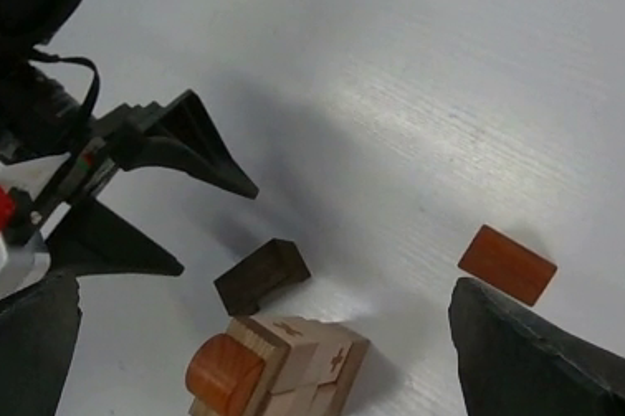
Input: Tell me how wide the reddish-brown rounded block at <224, 375> is. [cm]
Output: 3.4 cm
Input: Estimate the camera's range to the reddish-brown rounded block at <224, 375>. [cm]
Output: 31.8 cm
